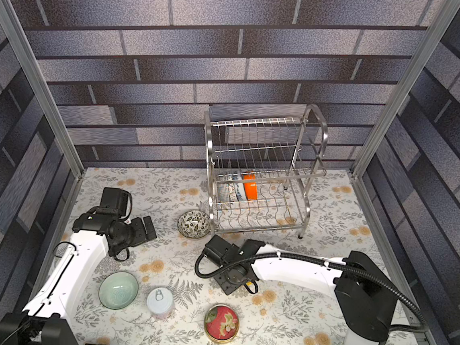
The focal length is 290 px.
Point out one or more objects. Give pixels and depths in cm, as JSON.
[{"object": "dark glass patterned bowl", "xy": [224, 188], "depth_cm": 100.6}]
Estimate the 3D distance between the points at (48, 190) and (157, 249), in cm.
45.2
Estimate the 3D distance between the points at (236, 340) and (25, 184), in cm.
79.1
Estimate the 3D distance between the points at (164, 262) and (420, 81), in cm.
100.0
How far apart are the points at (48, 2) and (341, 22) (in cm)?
82.2
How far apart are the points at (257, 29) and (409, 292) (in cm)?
96.3
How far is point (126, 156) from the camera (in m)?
1.225
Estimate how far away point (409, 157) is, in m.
0.966
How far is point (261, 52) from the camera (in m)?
0.908
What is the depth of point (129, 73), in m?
0.951
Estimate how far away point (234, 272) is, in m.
0.646
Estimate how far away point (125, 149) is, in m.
1.197
